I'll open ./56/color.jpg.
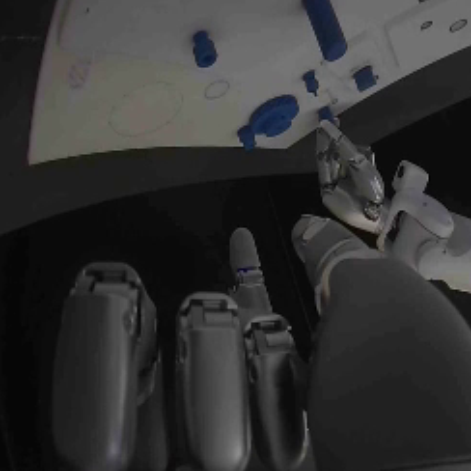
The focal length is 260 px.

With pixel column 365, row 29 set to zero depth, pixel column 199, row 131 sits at 9.3 cm.
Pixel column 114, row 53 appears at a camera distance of 12.7 cm.
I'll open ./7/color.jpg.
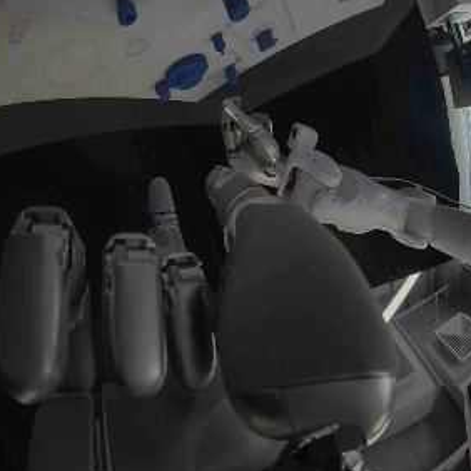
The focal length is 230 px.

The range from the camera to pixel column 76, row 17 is 9.3 cm.
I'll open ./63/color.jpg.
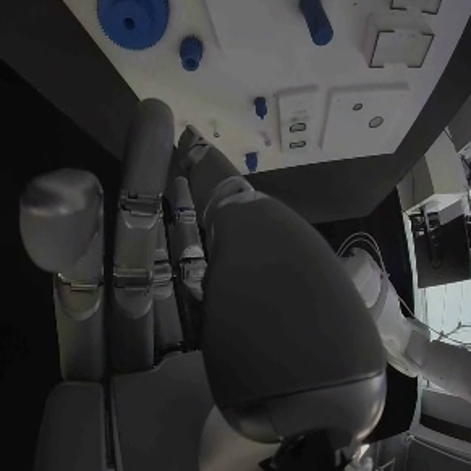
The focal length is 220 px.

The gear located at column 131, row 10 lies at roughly 11.5 cm from the camera.
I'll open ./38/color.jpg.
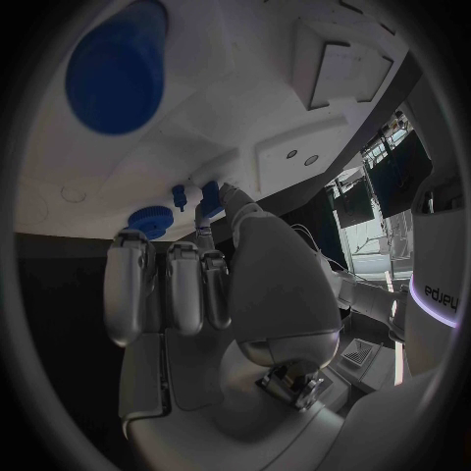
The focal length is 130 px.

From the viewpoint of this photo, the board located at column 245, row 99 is 6.6 cm away.
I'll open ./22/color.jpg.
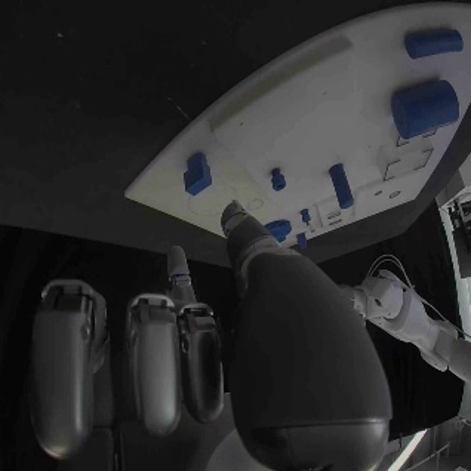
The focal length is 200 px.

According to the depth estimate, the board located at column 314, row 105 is 13.2 cm from the camera.
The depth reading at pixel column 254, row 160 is 17.6 cm.
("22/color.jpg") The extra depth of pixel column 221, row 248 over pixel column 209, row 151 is 23.2 cm.
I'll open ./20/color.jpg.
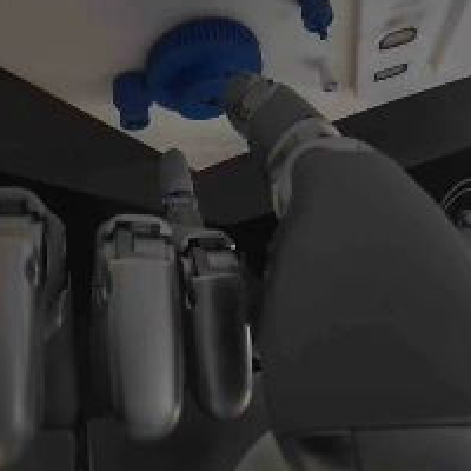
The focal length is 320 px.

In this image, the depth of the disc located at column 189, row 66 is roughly 13.7 cm.
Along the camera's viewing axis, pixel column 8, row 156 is 19.6 cm out.
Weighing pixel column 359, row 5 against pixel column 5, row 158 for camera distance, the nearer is pixel column 359, row 5.
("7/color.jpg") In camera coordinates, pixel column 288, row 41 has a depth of 30.5 cm.
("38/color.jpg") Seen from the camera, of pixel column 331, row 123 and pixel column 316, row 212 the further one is pixel column 316, row 212.
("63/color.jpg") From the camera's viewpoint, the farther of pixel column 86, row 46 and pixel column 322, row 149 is pixel column 322, row 149.
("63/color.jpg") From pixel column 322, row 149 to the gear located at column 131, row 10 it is 31.0 cm.
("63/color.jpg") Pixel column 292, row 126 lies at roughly 27.7 cm from the camera.
